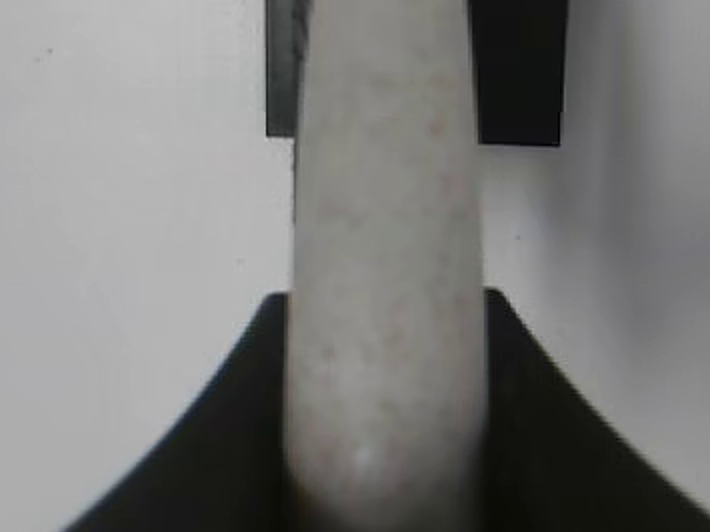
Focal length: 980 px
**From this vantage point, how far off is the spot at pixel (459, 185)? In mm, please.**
91

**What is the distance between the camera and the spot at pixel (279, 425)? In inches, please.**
3.6

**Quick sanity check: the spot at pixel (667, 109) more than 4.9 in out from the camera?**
Yes

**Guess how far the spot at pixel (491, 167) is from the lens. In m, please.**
0.254

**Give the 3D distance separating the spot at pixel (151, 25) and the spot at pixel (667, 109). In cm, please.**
13.4

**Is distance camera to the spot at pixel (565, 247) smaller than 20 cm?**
No

